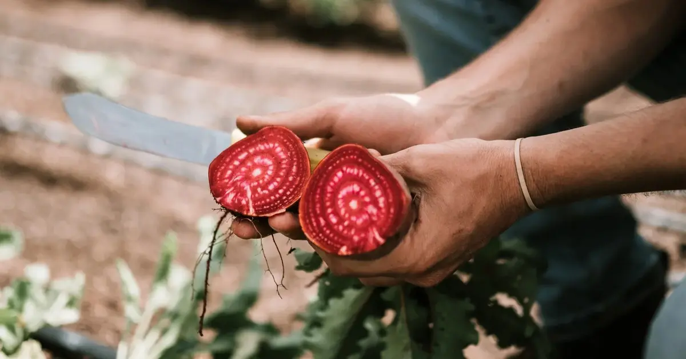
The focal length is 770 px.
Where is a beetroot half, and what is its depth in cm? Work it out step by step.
Position in the image: (353, 203)
Edges: (299, 217), (408, 191)
Apparent size = √((408 - 299)² + (217 - 191)²) = 112 px
True size ≈ 8.1 cm
Distance from the camera = focal length · true size / apparent size = 770 · 8.1 / 112 = 55.7 cm
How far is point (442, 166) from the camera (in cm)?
58.1
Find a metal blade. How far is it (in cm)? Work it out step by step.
Position in the image: (143, 130)
Edges: (65, 108), (222, 150)
Apparent size = √((222 - 65)² + (150 - 108)²) = 163 px
True size ≈ 14.0 cm
Distance from the camera = focal length · true size / apparent size = 770 · 14.0 / 163 = 66.1 cm
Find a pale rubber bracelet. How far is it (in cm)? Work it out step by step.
Position in the image: (522, 176)
Edges: (514, 141), (531, 210)
Apparent size = √((531 - 514)² + (210 - 141)²) = 71 px
True size ≈ 5.2 cm
Distance from the camera = focal length · true size / apparent size = 770 · 5.2 / 71 = 56.4 cm
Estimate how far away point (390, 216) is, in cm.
55.1
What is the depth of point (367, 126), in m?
0.694
